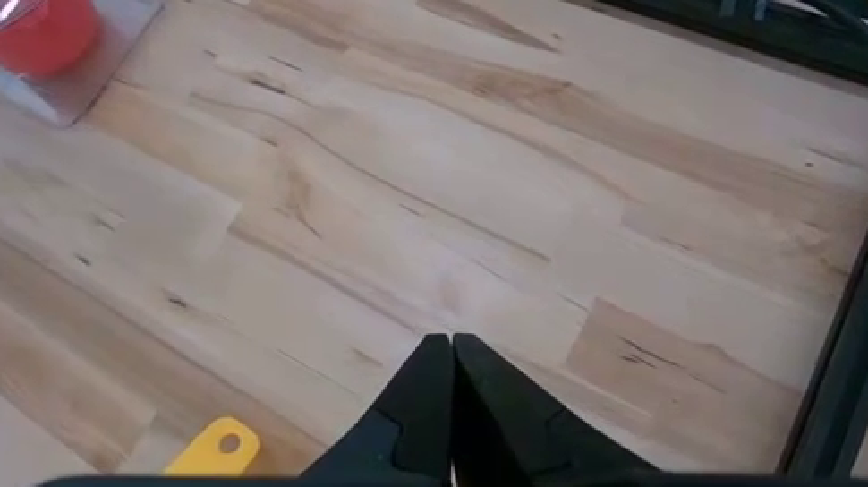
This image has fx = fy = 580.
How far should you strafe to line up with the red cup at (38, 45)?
left: 25.1 centimeters
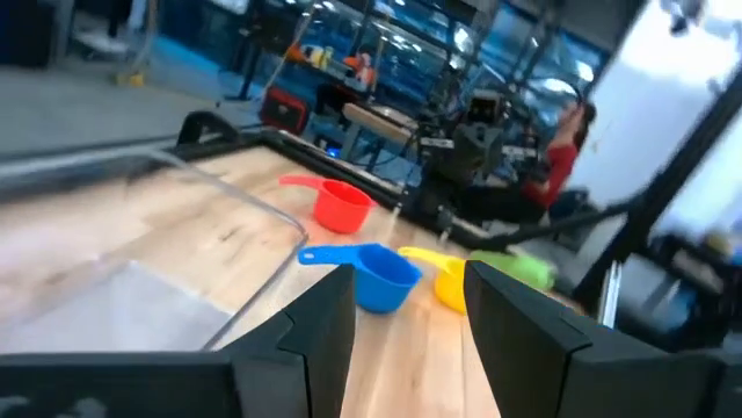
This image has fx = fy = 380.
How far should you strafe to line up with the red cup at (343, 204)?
left: 5.6 centimeters
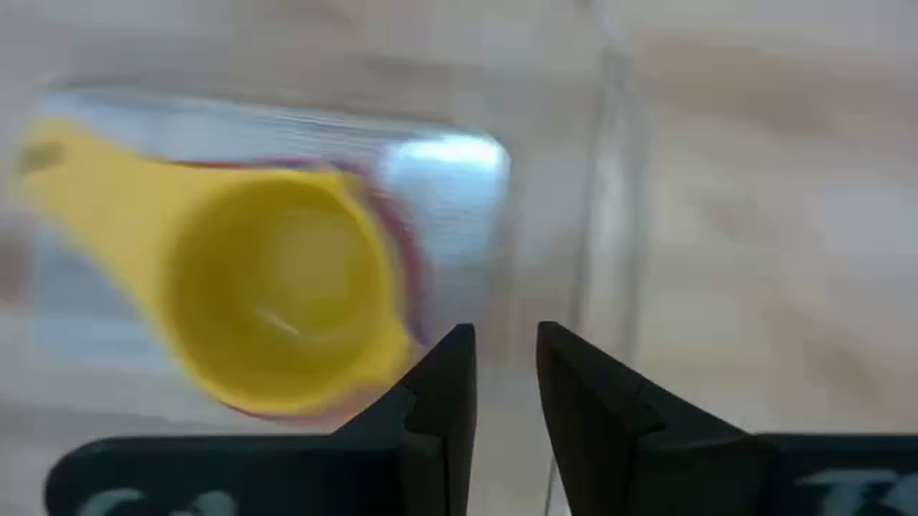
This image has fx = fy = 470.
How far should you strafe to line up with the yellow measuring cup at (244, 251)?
left: 9.5 centimeters
